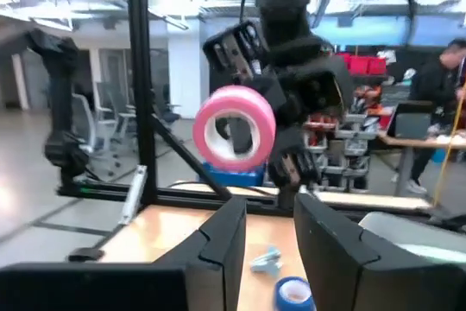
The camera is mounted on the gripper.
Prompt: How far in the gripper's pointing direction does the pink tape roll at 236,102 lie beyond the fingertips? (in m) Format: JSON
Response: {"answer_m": 0.101}

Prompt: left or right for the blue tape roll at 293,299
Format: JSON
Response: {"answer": "right"}

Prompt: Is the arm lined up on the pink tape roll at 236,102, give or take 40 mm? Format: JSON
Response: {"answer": true}

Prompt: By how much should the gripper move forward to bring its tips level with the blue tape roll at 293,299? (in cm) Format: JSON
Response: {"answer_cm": 20.5}

